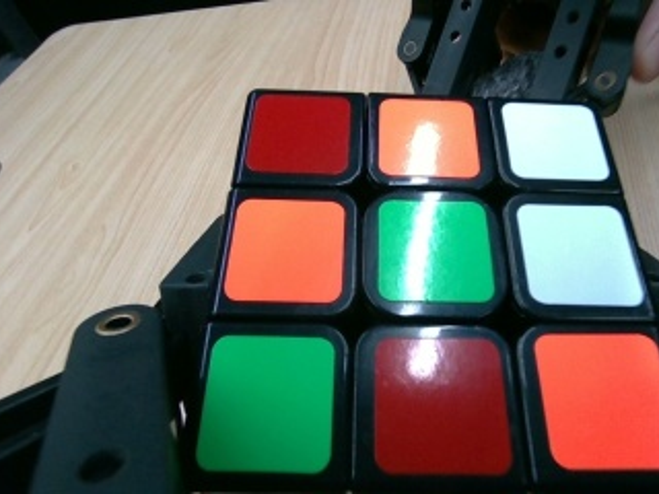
Question: How far away from the viewer does the cube seen at (429, 256) sit?
[1] 7.4 centimetres [2] 10.7 centimetres [3] 15.3 centimetres [4] 22.0 centimetres
Answer: 1

Question: Could you estimate how far the point at (468, 373) is from the camera?
[1] 6.5 centimetres [2] 3.1 centimetres
Answer: 1

Question: What's the z-distance of the point at (54, 365) from the camera?
[1] 58.9 centimetres [2] 25.4 centimetres [3] 38.7 centimetres
Answer: 2

Question: the depth at the point at (64, 163)?
[1] 75.6 centimetres [2] 18.4 centimetres [3] 37.3 centimetres [4] 153.3 centimetres
Answer: 3

